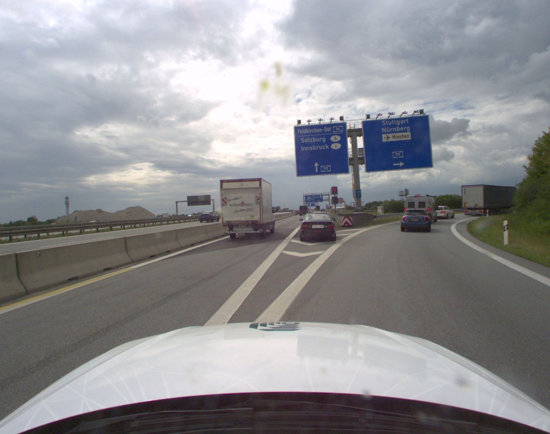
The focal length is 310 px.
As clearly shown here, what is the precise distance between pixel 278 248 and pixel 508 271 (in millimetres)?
7244

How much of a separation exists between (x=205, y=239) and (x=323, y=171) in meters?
20.9

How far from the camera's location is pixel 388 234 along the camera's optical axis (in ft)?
58.1

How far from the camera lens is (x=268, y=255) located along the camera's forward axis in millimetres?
10393

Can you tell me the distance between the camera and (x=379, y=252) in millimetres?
10617

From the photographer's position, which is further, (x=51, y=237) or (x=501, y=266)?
(x=51, y=237)

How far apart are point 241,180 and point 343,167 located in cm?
2078

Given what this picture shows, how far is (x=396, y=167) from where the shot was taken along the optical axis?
32824mm

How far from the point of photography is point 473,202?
40.1 metres

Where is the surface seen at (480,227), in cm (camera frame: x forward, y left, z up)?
(1988, -1307, -65)

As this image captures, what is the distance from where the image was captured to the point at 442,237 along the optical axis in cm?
1579

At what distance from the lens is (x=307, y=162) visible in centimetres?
3383

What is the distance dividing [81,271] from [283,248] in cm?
682

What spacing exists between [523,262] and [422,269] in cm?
305

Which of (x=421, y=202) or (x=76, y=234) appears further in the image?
(x=421, y=202)

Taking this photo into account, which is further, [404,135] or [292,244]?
[404,135]

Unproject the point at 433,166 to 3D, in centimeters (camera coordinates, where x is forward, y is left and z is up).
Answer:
(3239, -1662, 528)

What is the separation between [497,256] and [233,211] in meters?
10.6

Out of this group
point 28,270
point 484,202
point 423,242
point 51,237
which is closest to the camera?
point 28,270

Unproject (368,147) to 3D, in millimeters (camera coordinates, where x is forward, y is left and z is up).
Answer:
(33138, -10079, 7402)

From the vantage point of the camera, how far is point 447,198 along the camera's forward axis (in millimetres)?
60690

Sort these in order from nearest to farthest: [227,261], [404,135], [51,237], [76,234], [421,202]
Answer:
[227,261] < [51,237] < [76,234] < [421,202] < [404,135]

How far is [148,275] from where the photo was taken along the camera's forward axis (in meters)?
7.60
